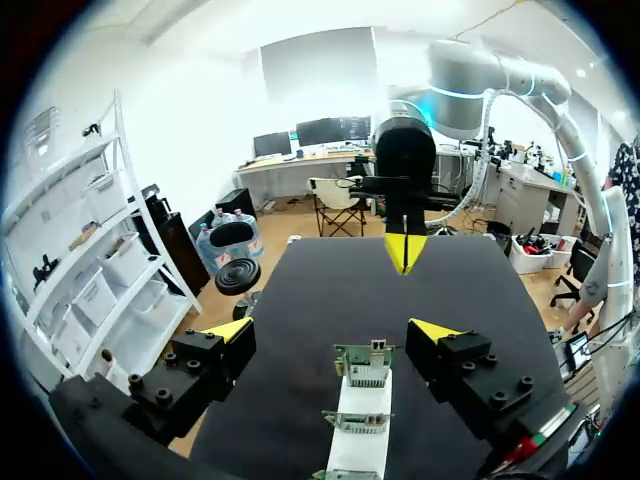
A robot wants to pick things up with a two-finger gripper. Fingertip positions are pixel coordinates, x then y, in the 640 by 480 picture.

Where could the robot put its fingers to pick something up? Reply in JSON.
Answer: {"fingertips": [[327, 354], [402, 357]]}

